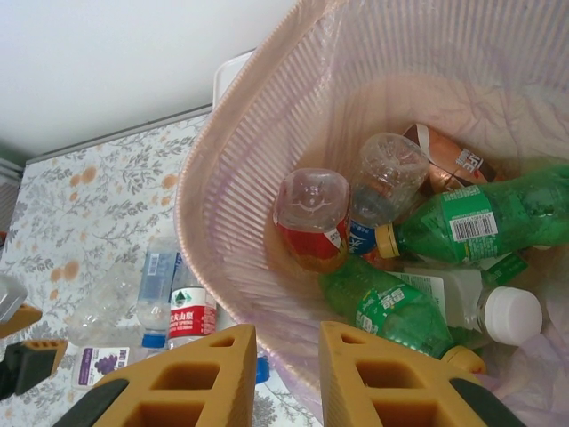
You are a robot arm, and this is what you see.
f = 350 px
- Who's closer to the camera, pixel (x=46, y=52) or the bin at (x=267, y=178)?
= bin at (x=267, y=178)
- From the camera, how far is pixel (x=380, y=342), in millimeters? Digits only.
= 78
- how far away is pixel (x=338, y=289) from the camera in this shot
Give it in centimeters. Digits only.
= 32.3
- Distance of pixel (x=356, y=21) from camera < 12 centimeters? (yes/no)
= No
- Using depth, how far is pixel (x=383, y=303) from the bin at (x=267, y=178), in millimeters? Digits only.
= 137
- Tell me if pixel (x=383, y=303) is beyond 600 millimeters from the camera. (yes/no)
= No
